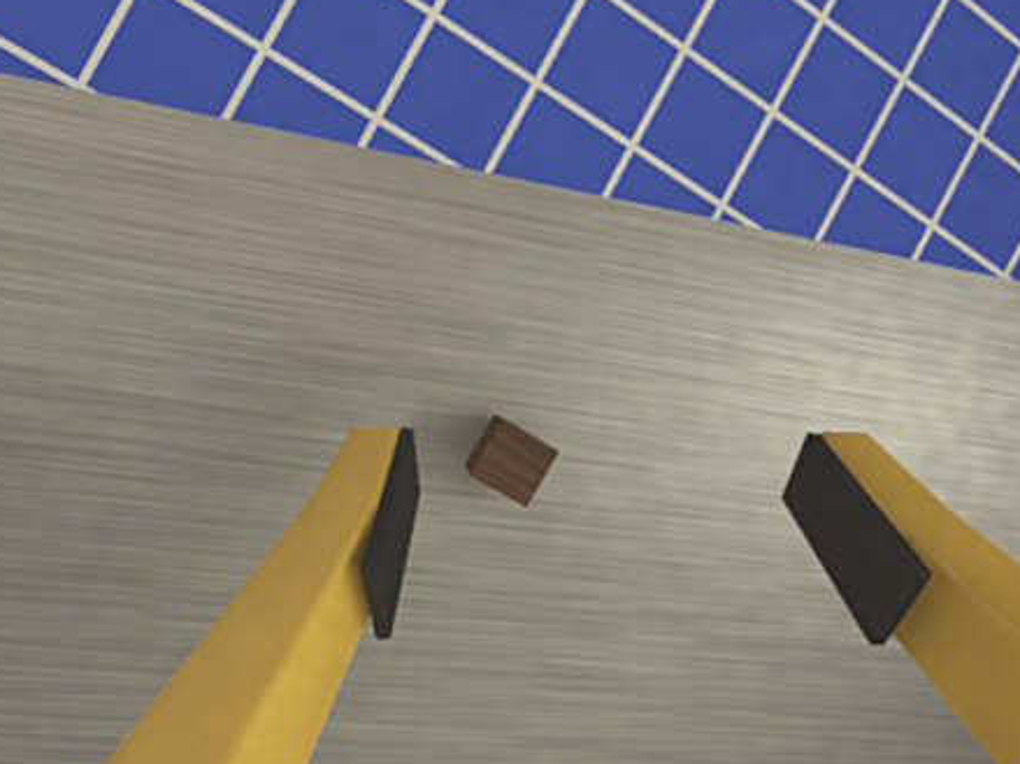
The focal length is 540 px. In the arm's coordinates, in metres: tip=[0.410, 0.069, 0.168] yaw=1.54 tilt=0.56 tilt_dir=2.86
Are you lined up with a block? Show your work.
Block: pixel (510, 460)
Where the gripper would land: (520, 425)
Error right in the image: about -0.008 m
Error up in the image: about -0.009 m
Image right, in the arm's axes = (cos(yaw), sin(yaw)) = (cos(1.54), sin(1.54)) = (0.031, 1.000)
Image up, in the arm's axes = (-sin(yaw), cos(yaw)) = (-1.000, 0.031)
Move = error right * image right + error up * image up = -0.008 * (0.031, 1.000) + (-0.009) * (-1.000, 0.031) = (0.009, -0.008) m
Target = tip + move = (0.410, 0.069) + (0.009, -0.008) = (0.419, 0.061) m
Distance to move = sqrt(0.009^2 + (-0.008)^2) = 0.012 m
Lined up (within 0.02 m)? 0.012 < 0.02, so yes
